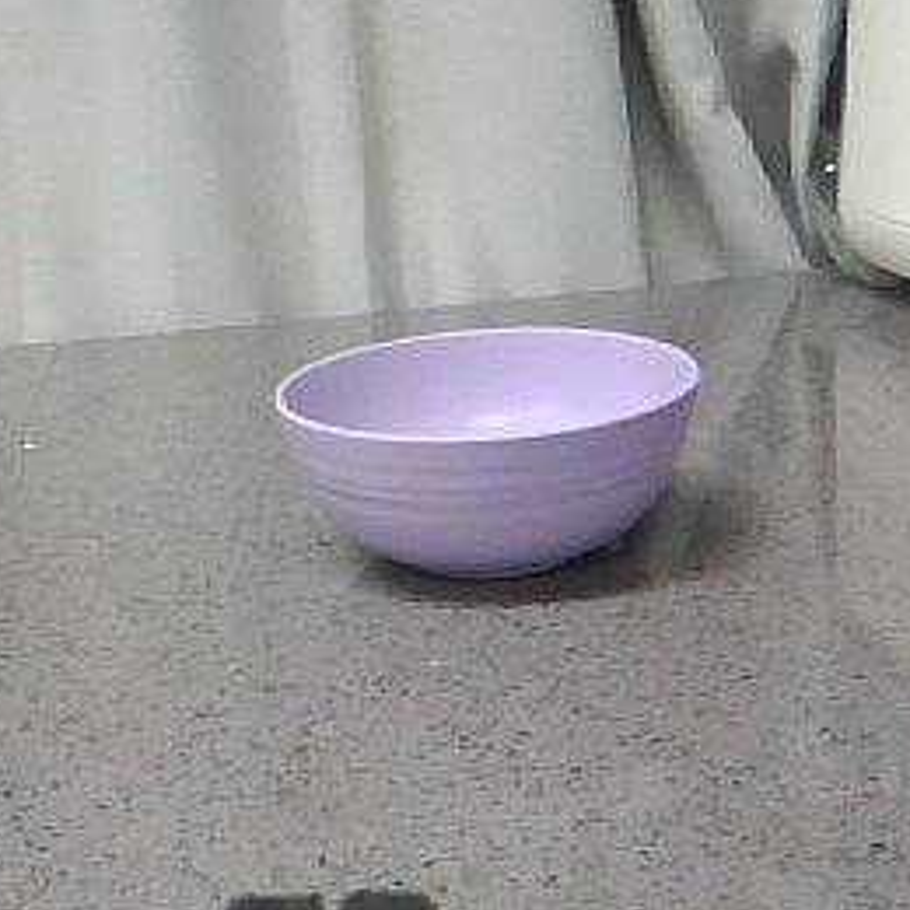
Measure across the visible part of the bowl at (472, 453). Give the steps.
True span ≈ 11.5 cm
Endpoints: (295, 453), (677, 453)
Apparent span = 677 − 295 = 382 px
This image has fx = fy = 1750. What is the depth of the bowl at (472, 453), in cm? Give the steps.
Depth = focal length × true span / apparent span = 1750 × 11.5 / 382 = 52.7 cm
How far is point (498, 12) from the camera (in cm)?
90.5
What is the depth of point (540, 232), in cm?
94.6
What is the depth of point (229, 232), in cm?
93.8
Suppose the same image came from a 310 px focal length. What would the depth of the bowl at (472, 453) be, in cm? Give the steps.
Depth = focal length × true span / apparent span = 310 × 11.5 / 382 = 9.3 cm
